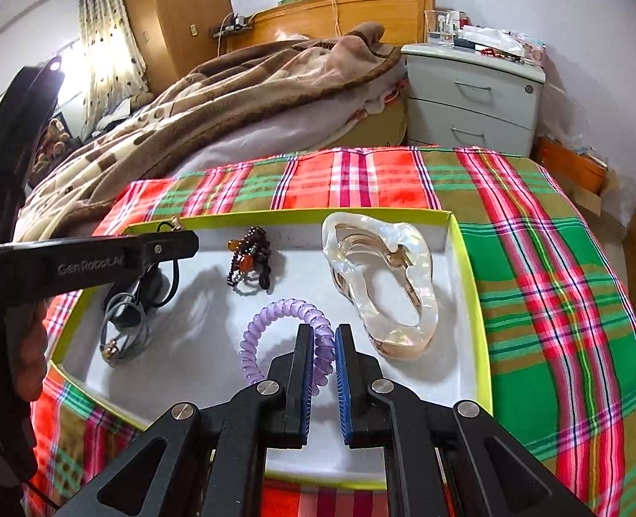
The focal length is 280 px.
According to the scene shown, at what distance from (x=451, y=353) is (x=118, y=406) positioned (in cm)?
21.2

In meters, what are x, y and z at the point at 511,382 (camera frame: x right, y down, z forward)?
(0.104, 0.067, 0.112)

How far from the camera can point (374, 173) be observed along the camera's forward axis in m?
0.249

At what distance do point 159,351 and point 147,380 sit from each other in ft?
0.073

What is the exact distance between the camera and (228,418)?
6.0 cm

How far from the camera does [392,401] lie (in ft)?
0.223

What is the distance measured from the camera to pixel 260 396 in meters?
0.070

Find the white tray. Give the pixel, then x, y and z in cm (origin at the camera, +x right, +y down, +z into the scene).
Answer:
[455, 314], at (7.9, 3.2, 14.4)

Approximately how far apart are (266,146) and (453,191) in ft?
1.240

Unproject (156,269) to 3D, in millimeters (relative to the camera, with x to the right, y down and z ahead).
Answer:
(-127, 8, 191)

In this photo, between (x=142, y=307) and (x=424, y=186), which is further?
(x=424, y=186)

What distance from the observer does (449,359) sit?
129 mm

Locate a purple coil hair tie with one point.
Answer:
(274, 317)

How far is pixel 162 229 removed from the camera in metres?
0.209

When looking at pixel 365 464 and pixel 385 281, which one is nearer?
pixel 365 464

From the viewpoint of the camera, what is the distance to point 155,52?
132.9 centimetres

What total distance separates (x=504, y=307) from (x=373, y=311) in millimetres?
94

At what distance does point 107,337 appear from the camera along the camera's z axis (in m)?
0.171
